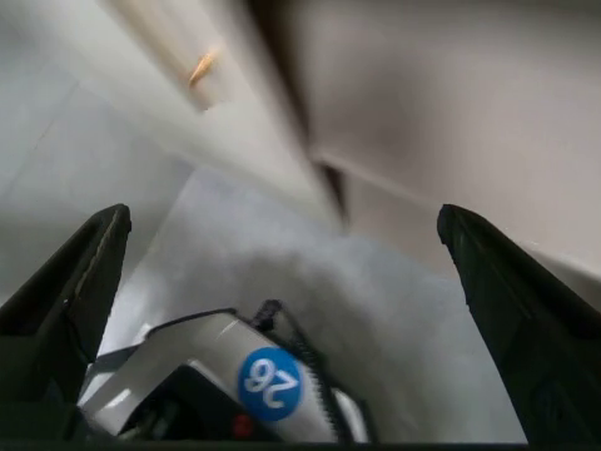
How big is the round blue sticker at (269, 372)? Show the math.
Real span: about 9.4 cm
Endpoints: (269, 347), (269, 420)
Span in pixels = 420 - 347 = 73 px
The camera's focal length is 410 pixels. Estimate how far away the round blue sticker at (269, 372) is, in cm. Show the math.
Depth = focal length * real span / span in pixels = 410 * 9.4 / 73 = 52.8 cm
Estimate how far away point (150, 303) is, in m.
0.959
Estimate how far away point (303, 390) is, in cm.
54.0
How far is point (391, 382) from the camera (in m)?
0.732
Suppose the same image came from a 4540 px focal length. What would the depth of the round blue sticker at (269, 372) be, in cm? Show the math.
Depth = focal length * real span / span in pixels = 4540 * 9.4 / 73 = 584.6 cm
